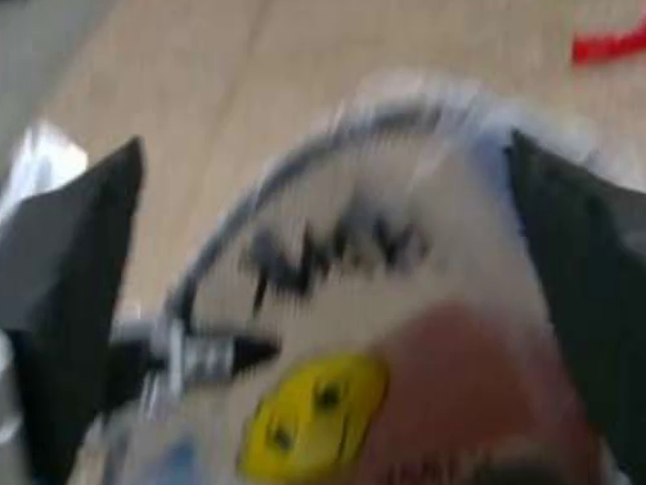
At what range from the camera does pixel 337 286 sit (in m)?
0.334

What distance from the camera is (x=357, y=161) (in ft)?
0.981

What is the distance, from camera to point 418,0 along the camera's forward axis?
1.250 meters

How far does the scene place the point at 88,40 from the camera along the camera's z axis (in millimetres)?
1640

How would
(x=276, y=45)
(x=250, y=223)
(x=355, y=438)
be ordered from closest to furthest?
1. (x=250, y=223)
2. (x=355, y=438)
3. (x=276, y=45)

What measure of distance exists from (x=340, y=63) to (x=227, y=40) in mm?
333

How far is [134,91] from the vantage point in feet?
4.515

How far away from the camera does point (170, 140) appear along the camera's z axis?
1215 mm

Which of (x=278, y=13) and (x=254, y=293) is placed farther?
(x=278, y=13)

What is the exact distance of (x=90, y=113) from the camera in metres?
1.375

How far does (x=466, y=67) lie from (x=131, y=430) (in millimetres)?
904

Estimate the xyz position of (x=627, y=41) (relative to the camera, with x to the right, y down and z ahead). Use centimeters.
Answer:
(45.8, -22.9, 96.0)

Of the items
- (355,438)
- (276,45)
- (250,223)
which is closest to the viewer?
(250,223)

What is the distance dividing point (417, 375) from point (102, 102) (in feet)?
3.981

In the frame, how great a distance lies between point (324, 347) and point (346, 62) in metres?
0.898

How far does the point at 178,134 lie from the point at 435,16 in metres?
0.531

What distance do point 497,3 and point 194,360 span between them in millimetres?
1020

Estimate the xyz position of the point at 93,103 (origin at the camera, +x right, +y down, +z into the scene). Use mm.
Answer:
(-532, -242, 1398)

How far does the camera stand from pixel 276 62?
4.171 ft

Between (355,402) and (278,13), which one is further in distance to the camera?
(278,13)

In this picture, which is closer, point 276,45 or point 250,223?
point 250,223

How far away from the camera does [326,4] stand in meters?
1.359

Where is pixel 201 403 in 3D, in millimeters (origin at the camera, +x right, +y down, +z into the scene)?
(-61, 60, 314)
